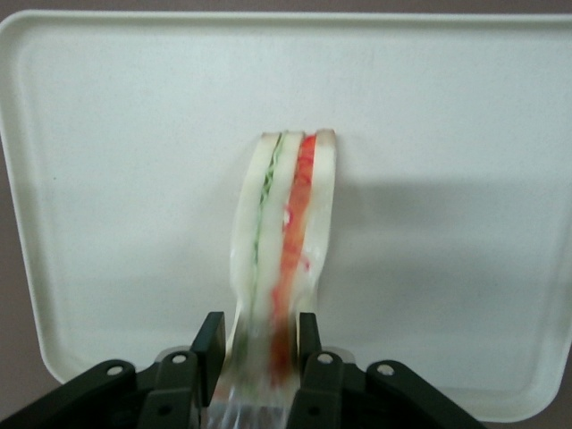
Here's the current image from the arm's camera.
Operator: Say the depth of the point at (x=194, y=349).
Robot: About 12.5 cm from the camera.
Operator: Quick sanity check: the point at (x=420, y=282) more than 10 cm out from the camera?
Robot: yep
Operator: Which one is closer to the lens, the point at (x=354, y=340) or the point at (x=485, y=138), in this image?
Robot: The point at (x=485, y=138), it seems.
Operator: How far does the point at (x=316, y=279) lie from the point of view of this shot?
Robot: Close to 16.2 cm.
